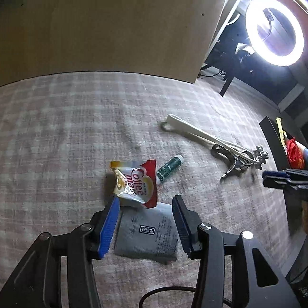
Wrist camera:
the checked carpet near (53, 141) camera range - 16.9 cm
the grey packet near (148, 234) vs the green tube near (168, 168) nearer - The grey packet
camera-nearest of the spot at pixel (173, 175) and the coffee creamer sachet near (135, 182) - The coffee creamer sachet near (135, 182)
